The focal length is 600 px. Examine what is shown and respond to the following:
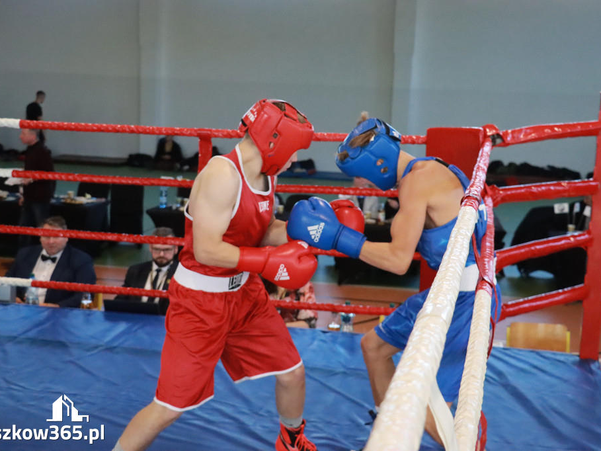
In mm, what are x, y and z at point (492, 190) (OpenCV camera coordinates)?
(717, -132, 2250)

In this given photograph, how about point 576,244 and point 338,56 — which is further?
point 338,56

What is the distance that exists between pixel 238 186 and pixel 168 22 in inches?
372

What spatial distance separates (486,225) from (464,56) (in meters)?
8.24

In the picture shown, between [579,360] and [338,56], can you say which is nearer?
[579,360]

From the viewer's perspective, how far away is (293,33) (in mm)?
9914

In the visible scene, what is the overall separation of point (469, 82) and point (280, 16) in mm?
3248

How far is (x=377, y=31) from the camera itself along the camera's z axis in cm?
960

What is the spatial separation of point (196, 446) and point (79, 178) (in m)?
1.29

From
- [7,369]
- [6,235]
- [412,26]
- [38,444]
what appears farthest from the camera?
[412,26]

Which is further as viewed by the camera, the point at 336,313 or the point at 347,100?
the point at 347,100

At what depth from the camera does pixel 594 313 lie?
2661 mm

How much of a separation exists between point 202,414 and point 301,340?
0.76 metres

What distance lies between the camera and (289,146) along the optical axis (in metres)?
1.68

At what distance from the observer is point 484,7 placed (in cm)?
911

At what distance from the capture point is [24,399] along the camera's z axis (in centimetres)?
218

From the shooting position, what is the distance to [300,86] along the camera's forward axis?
10.1 meters

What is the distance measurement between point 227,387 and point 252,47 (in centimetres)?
859

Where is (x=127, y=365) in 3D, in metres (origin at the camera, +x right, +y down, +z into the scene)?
(-0.72, 0.58, 2.48)

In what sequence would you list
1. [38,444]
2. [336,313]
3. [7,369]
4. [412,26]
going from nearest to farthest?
[38,444], [7,369], [336,313], [412,26]

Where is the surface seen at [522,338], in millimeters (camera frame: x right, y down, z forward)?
(1179, 602, 3195)

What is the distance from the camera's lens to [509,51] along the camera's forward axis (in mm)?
9219

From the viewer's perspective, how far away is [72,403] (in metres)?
2.16
